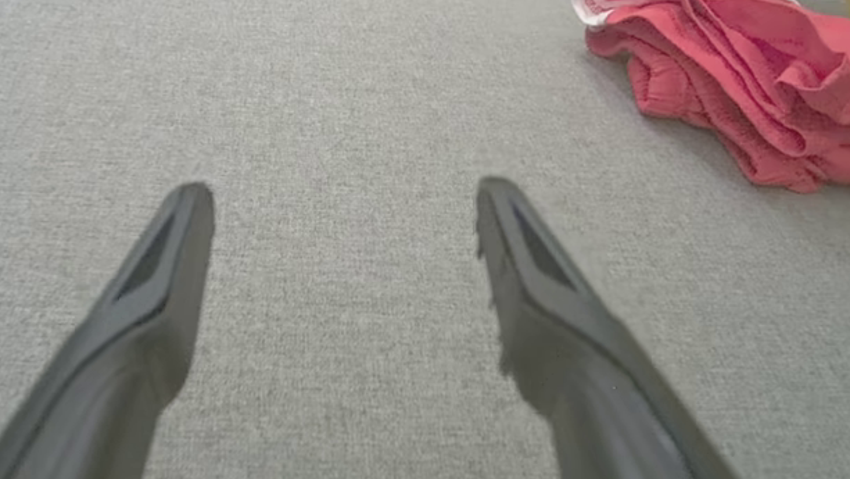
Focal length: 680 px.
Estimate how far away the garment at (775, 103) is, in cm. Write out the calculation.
Actual span ≈ 7.5 cm
Endpoints: (744, 172), (816, 13)
Span in the image = sqrt((816 - 744)^2 + (172 - 13)^2) = 175 px
Depth = focal length * actual span / span in the image = 680 * 7.5 / 175 = 29.1 cm
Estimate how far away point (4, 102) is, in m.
0.277
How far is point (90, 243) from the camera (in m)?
0.224
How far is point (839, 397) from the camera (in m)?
0.220
